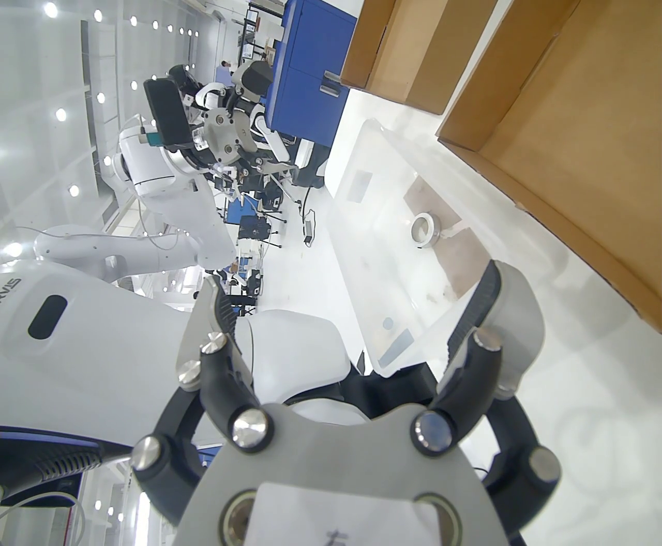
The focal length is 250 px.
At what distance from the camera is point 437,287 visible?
0.338 m

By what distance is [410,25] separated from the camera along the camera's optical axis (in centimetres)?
43.6

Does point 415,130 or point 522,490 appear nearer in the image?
point 522,490

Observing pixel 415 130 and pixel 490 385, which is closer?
pixel 490 385

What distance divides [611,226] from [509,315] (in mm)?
194

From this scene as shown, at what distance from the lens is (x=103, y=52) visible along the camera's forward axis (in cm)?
378.1

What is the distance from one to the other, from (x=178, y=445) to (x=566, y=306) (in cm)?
28.1

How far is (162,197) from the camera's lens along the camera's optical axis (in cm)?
38.8

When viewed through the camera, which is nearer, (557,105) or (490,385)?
(490,385)

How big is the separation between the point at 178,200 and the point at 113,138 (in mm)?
6351

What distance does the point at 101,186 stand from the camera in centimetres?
450.3

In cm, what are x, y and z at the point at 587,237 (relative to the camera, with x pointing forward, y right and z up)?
(19.3, 19.7, 1.9)

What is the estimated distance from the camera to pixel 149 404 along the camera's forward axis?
30.8 cm

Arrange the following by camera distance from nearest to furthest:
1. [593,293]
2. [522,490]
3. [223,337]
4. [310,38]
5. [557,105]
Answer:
[522,490], [223,337], [593,293], [557,105], [310,38]

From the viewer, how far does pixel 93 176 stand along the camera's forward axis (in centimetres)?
425.5

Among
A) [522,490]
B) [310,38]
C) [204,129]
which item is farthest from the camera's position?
[310,38]

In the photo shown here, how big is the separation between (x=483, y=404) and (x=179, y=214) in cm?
50.2

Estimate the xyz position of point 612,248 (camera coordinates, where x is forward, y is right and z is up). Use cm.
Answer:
(18.2, 20.8, 1.0)

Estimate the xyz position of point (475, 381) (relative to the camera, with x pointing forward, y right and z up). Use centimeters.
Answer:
(6.5, 3.6, -3.2)

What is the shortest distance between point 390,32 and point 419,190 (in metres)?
0.382

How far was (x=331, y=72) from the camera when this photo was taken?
1250 mm

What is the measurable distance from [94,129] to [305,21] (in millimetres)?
5403

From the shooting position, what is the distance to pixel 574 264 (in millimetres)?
208
